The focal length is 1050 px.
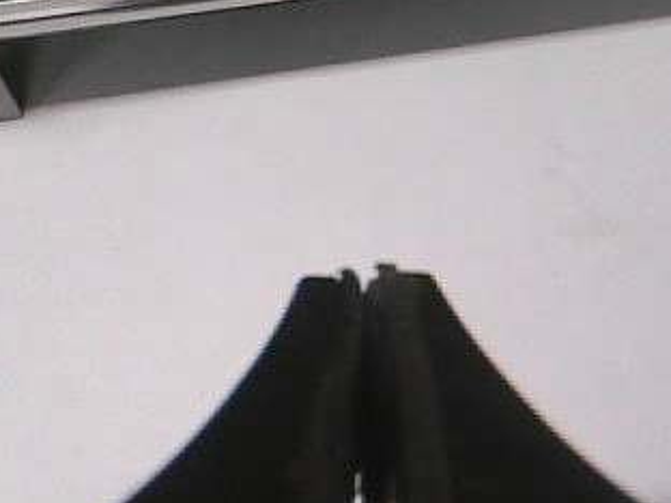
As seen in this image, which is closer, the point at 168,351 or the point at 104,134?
the point at 168,351

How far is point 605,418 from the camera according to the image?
344mm

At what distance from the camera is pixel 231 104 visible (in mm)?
378

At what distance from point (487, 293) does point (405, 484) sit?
0.279 m

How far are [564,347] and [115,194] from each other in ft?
0.524

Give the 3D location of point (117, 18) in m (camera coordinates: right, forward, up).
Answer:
(-0.069, 0.327, 0.073)

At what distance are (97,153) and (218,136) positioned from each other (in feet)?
0.138

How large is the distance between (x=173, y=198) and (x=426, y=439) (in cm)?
29.0

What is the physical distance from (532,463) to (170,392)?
0.897 feet

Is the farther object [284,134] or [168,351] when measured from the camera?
[284,134]

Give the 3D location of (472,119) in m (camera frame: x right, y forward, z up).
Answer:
(0.050, 0.378, 0.048)

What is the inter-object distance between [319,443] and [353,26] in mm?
320

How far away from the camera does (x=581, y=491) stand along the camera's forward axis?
78 millimetres

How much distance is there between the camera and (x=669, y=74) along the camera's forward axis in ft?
1.263

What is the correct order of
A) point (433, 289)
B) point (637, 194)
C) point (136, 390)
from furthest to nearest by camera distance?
1. point (637, 194)
2. point (136, 390)
3. point (433, 289)

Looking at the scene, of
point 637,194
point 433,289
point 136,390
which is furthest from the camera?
point 637,194

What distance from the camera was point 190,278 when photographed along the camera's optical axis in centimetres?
35.7

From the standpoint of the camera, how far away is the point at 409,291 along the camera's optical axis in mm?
117

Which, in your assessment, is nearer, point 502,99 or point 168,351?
point 168,351

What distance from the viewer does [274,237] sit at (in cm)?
36.2

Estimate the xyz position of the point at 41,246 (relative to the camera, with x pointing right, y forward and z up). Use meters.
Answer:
(-0.098, 0.360, 0.002)

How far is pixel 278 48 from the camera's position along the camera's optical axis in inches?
15.21

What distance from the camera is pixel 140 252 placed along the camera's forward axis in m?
0.360
